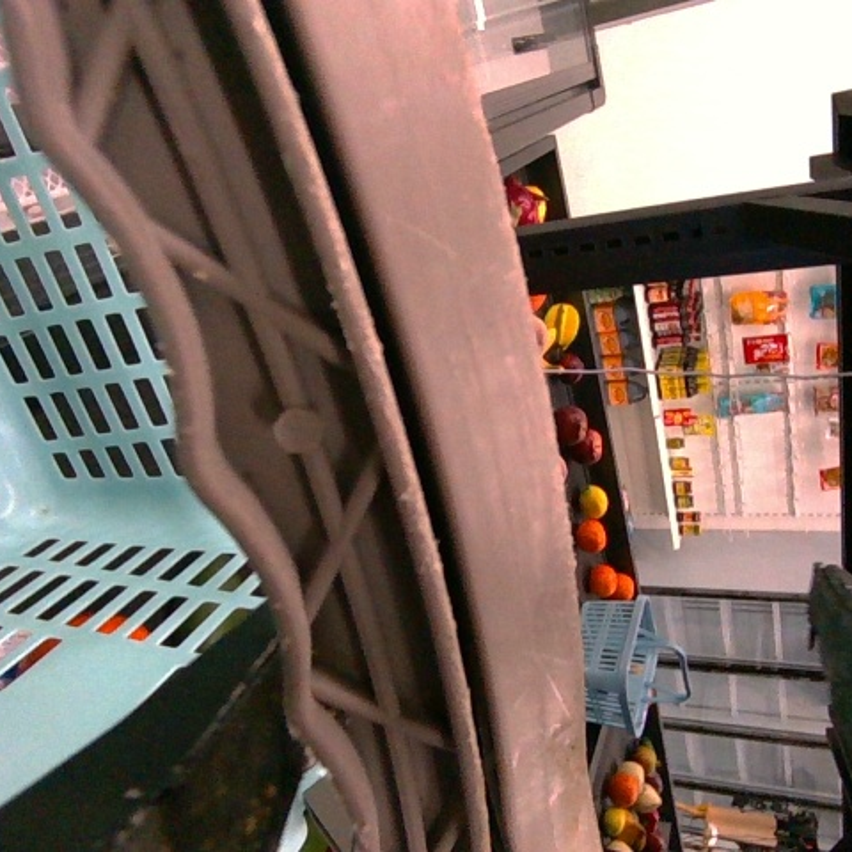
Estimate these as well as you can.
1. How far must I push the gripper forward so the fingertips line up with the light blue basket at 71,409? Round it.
19 centimetres
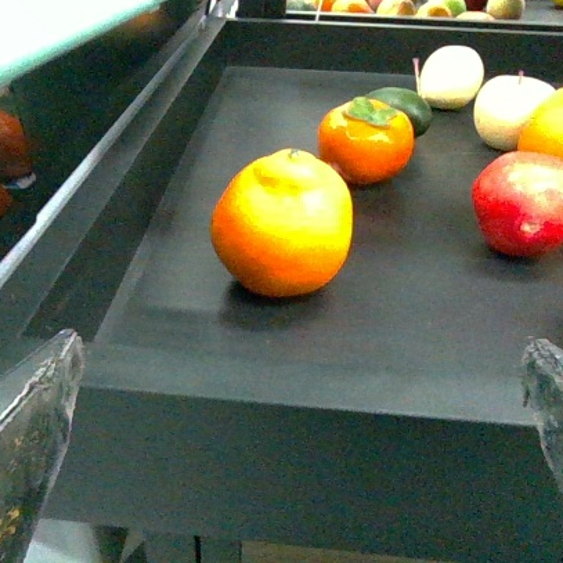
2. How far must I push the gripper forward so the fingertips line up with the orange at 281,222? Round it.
20 centimetres
